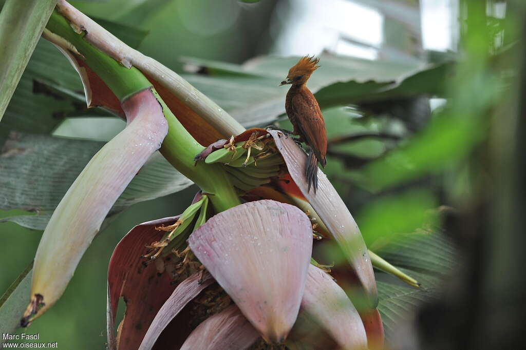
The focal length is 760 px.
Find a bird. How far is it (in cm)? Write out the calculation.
Position in the image: (306, 116)
Opposite edges: (298, 61), (315, 192)
Size in pixels = sqrt((315 - 298)**2 + (192 - 61)**2) = 132 px
True size ~ 20.7 cm
Depth = focal length * true size / size in pixels = 760 * 20.7 / 132 = 119.2 cm
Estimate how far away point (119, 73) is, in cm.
119.1
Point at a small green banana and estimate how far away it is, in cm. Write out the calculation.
Position in the image: (225, 154)
Opposite edges: (204, 160), (245, 149)
Size in pixels = sqrt((245 - 204)**2 + (160 - 149)**2) = 42 px
True size ~ 6.4 cm
Depth = focal length * true size / size in pixels = 760 * 6.4 / 42 = 115.8 cm
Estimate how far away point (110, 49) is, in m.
1.185
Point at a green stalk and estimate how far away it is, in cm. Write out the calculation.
Position in the image: (177, 133)
Opposite edges: (54, 12), (236, 203)
Size in pixels = sqrt((236 - 54)**2 + (203 - 12)**2) = 264 px
True size ~ 40.7 cm
Depth = focal length * true size / size in pixels = 760 * 40.7 / 264 = 117.2 cm
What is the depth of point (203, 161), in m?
1.170
